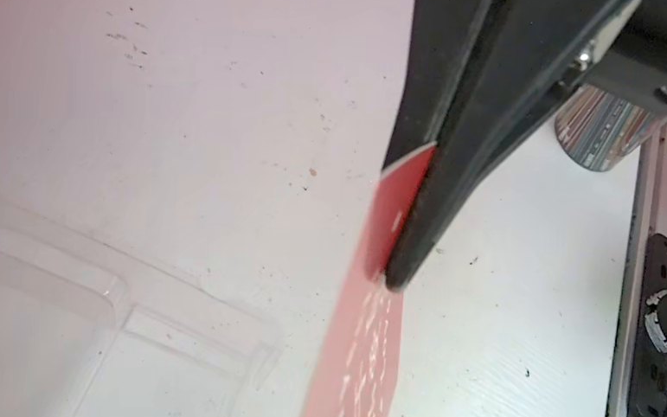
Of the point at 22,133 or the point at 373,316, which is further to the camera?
the point at 22,133

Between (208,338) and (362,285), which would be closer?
(362,285)

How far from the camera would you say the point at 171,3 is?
591 mm

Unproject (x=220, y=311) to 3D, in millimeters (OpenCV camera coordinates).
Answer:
(-87, 73, 462)

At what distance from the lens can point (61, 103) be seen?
0.504 m

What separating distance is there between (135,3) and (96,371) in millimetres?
341

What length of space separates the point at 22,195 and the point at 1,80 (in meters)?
0.111

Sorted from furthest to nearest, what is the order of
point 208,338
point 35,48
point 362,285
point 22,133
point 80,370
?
1. point 35,48
2. point 22,133
3. point 208,338
4. point 80,370
5. point 362,285

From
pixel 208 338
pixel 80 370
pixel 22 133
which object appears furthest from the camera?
pixel 22 133

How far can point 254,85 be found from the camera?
1.878ft

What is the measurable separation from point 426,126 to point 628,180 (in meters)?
0.629

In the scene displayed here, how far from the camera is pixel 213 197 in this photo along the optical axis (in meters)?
0.503

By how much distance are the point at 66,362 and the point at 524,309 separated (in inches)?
15.06

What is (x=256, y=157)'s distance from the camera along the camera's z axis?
1.753 feet

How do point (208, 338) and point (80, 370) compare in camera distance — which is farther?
point (208, 338)

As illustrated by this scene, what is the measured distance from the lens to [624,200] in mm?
643

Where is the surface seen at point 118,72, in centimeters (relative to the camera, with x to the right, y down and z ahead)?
(-19.9, -12.0, 53.5)

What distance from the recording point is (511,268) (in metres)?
0.559

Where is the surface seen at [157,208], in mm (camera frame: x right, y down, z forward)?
(-145, -2, 485)

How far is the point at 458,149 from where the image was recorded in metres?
0.118

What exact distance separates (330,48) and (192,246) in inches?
10.51

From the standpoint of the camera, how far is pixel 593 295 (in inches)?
22.45

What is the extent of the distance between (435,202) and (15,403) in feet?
1.233
